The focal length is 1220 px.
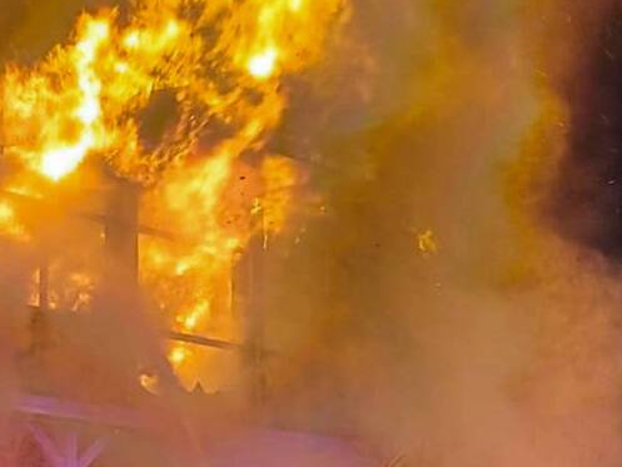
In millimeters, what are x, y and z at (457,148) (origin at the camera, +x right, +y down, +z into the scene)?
(1843, -1069, 16084)

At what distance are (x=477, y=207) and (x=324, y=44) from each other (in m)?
2.94

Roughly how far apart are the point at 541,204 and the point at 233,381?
4.66 meters

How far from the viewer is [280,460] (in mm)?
14138

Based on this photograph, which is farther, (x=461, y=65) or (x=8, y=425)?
(x=461, y=65)

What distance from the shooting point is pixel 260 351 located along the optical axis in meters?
14.3

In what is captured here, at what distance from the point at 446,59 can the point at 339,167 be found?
1.82 metres

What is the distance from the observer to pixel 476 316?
49.4 feet

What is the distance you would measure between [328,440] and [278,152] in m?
3.50

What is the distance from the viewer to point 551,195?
16.0m

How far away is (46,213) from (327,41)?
4051mm

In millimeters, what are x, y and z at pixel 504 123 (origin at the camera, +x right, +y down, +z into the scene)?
(2415, -1368, 15990)

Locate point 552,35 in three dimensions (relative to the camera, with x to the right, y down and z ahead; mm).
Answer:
(2865, -2352, 15401)

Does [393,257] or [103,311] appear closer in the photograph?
[103,311]

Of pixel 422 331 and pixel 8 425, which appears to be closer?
pixel 8 425

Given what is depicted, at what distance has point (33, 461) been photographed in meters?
12.5

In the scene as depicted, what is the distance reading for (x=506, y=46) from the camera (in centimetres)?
1546

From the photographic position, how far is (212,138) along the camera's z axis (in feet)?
47.1

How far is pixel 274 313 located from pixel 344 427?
1618mm

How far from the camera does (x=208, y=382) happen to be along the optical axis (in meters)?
14.0

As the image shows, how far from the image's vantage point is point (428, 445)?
14.7 metres
